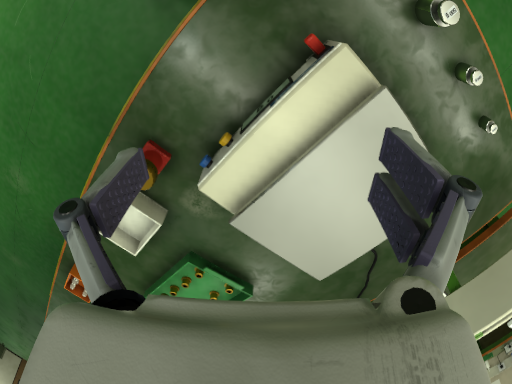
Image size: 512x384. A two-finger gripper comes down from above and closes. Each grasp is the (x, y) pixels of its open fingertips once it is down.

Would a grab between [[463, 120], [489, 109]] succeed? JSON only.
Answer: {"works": false, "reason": "slips"}

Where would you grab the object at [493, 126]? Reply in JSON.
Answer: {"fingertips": [[479, 134], [489, 111]]}

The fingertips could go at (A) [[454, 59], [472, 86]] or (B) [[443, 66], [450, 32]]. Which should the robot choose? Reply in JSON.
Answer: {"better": "A", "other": "misses"}

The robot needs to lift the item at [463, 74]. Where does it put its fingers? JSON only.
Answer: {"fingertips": [[460, 88], [468, 57]]}

